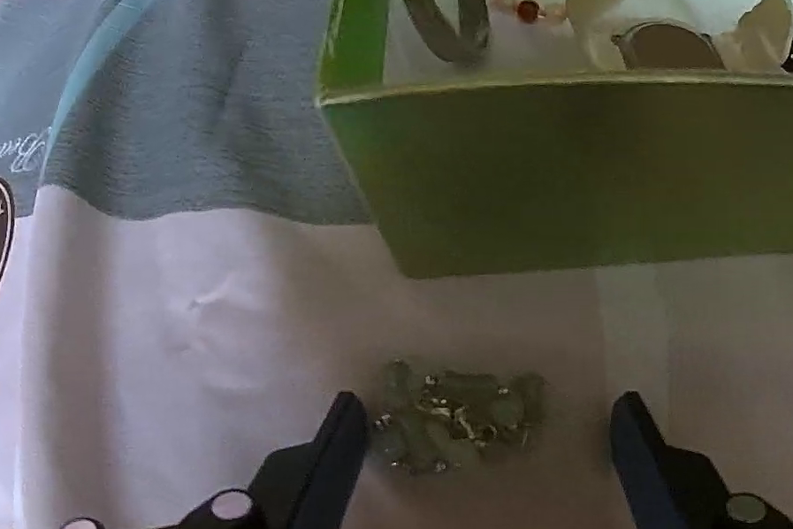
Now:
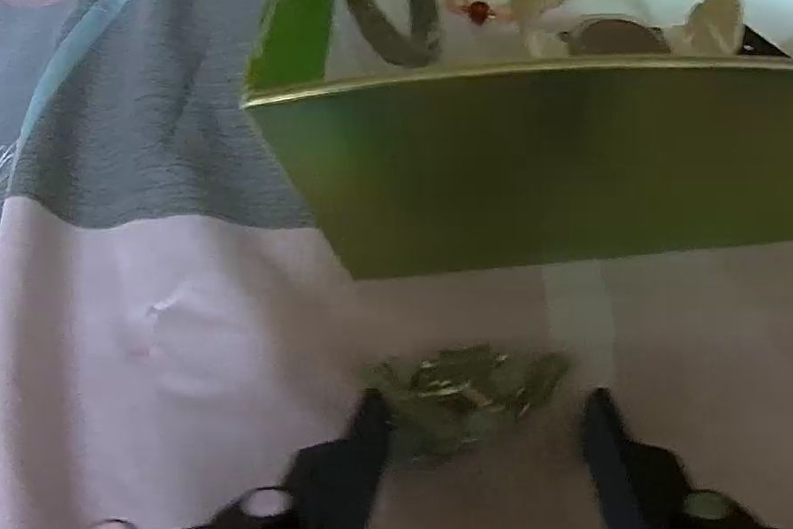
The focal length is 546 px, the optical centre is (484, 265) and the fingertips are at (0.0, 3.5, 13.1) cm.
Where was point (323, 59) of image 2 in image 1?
[381, 56]
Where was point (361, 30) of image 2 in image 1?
[416, 27]
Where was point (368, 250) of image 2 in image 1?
[423, 249]
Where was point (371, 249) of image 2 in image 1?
[427, 248]
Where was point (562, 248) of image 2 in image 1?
[615, 251]
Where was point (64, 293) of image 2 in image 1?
[101, 284]
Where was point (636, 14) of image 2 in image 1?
[684, 19]
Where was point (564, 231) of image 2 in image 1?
[624, 237]
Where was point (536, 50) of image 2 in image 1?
[594, 56]
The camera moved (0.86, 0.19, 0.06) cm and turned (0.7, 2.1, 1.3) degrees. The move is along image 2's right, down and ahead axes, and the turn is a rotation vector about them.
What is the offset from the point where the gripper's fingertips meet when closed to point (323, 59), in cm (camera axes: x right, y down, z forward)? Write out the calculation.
Match in image 1: (381, 56)
Lens distortion: too large to triangulate
Estimated depth ≈ 11.4 cm
Right of the camera ≈ -3.7 cm
Down from the camera ≈ -4.7 cm
Offset = (right, down, depth) − fingertips = (-3.7, -4.7, 11.4) − (0.0, 3.5, 13.1) = (-3.7, -8.2, -1.7) cm
Between the fingers? no
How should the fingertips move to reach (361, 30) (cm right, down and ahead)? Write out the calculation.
Match in image 1: (416, 27)
Lens distortion: too large to triangulate
Estimated depth ≈ 13.4 cm
Right of the camera ≈ -3.3 cm
Down from the camera ≈ -6.3 cm
Offset = (right, down, depth) − fingertips = (-3.3, -6.3, 13.4) − (0.0, 3.5, 13.1) = (-3.3, -9.8, 0.3) cm
Between the fingers? no
